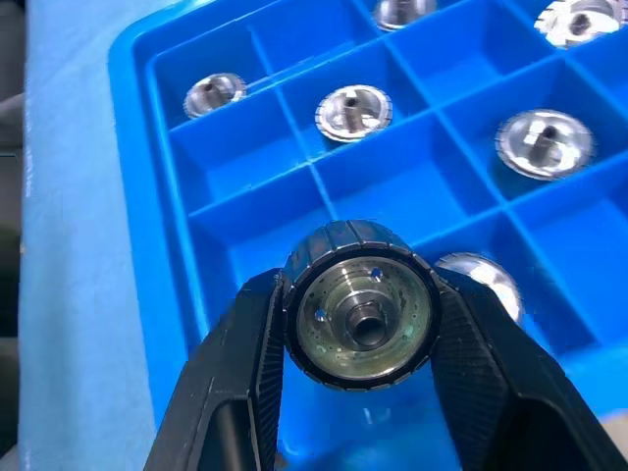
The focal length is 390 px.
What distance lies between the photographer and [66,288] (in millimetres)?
209

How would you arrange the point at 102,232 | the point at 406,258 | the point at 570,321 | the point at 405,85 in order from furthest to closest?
the point at 102,232, the point at 405,85, the point at 570,321, the point at 406,258

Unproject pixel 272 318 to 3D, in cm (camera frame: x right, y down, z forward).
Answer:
(-0.7, 1.6, 7.4)

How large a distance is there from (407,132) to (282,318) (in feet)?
0.350

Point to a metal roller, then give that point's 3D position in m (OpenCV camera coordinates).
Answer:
(359, 307), at (0.010, 0.015, 0.080)

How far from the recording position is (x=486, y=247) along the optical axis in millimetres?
149

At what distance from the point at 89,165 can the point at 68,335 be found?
108 mm

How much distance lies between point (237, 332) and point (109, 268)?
0.548 feet

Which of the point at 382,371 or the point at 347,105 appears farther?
the point at 347,105

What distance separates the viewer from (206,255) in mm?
154

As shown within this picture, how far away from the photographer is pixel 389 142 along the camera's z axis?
160 millimetres

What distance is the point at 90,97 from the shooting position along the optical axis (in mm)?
273

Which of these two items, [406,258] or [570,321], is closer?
[406,258]

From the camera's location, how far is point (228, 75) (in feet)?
0.660

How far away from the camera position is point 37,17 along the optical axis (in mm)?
334

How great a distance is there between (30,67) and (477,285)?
14.61 inches

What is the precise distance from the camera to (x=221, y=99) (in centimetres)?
20.2

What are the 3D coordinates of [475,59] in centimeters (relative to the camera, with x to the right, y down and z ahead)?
(8.4, -8.9, 19.6)
